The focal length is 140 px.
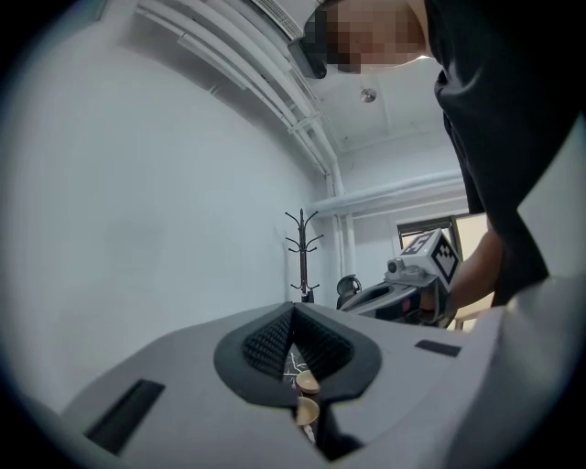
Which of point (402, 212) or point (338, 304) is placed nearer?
point (338, 304)

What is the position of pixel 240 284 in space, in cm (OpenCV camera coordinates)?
(-38.3, 35.8, 94.3)

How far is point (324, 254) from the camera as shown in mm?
2053

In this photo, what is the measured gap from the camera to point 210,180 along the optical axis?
832mm

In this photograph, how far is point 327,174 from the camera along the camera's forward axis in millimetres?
2101

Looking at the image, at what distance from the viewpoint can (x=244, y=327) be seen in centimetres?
6.8

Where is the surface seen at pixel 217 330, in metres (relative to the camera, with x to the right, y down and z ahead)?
(-0.042, 0.053, 0.063)

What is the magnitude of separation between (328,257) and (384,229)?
927 mm

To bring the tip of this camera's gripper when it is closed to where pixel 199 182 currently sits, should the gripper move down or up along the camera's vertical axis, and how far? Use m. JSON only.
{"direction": "up", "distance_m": 0.396}

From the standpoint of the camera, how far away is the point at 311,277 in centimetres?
173.8

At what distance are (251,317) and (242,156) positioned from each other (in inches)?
52.21

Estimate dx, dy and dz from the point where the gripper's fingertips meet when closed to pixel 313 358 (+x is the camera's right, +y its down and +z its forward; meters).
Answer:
(0.006, 0.033, -0.033)

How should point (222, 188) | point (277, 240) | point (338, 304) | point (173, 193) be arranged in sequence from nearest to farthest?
point (173, 193) → point (222, 188) → point (338, 304) → point (277, 240)

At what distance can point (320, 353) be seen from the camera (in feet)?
0.233

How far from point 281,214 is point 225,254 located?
0.743m

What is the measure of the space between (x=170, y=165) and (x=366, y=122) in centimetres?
253.6

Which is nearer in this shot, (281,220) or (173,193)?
(173,193)

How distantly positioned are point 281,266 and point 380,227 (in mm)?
1531

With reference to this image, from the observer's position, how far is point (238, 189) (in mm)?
1034

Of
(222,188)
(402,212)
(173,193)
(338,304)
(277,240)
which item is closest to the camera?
(173,193)

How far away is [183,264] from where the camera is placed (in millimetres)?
642

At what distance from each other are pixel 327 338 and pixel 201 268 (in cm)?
88.1

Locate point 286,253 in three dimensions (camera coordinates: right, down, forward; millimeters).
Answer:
(-70, 187, 1431)

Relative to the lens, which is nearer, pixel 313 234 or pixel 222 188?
pixel 222 188

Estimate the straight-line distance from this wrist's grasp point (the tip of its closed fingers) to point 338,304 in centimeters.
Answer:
118.4

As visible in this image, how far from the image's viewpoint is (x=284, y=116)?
3.963 feet

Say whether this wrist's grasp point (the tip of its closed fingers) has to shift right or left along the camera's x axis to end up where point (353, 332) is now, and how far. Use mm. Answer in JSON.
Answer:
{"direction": "right", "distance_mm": 24}
